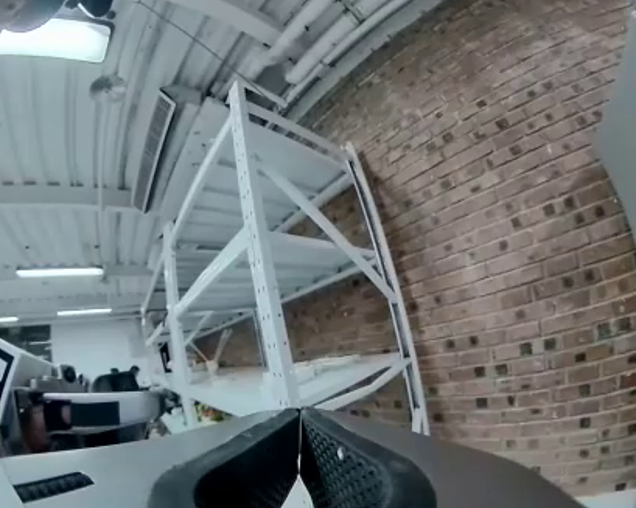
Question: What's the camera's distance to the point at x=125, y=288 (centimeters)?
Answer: 419.6 centimeters

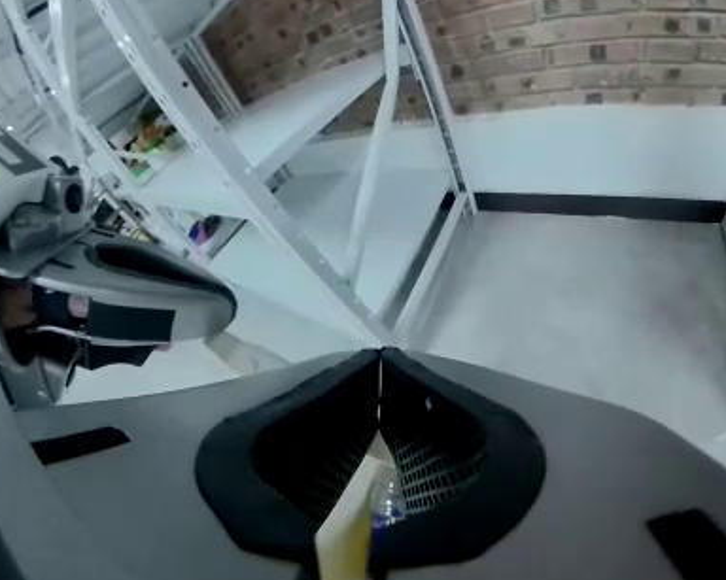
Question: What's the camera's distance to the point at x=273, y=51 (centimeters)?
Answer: 80.2 centimeters

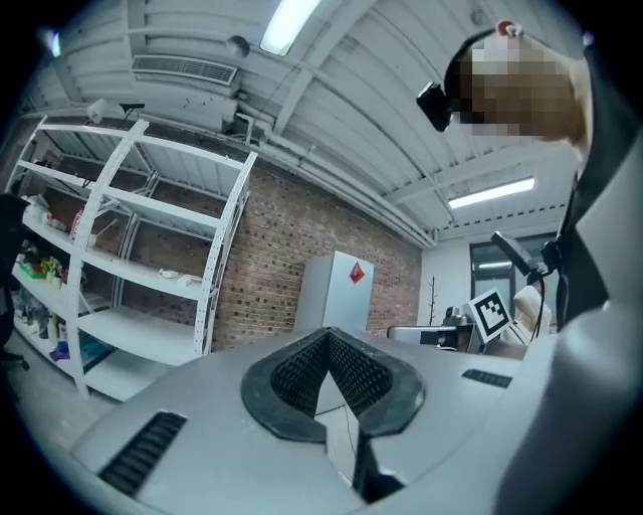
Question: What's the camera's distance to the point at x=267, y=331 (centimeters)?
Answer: 146.0 centimeters

